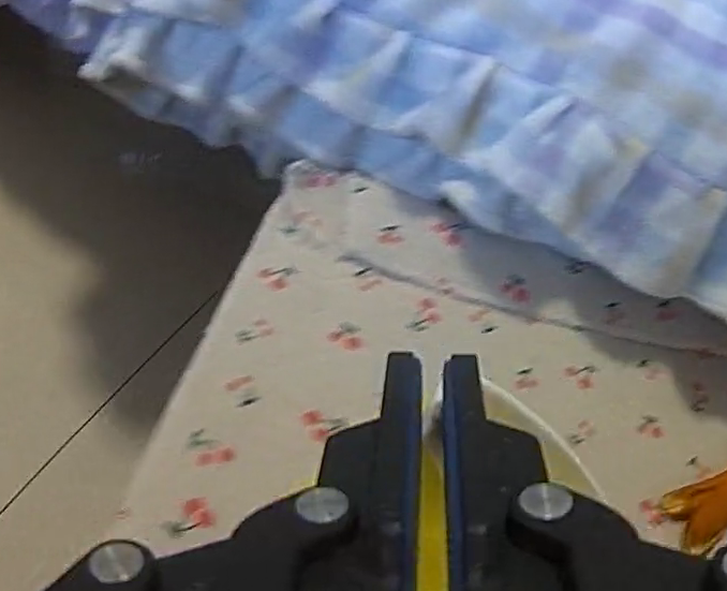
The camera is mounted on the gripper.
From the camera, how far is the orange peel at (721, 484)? 26.3 cm.
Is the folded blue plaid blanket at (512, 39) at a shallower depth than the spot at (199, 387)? No.
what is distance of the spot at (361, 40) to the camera 32.2 cm.
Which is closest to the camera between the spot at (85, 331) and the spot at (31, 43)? The spot at (85, 331).
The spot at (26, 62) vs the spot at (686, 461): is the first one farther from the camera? Yes.
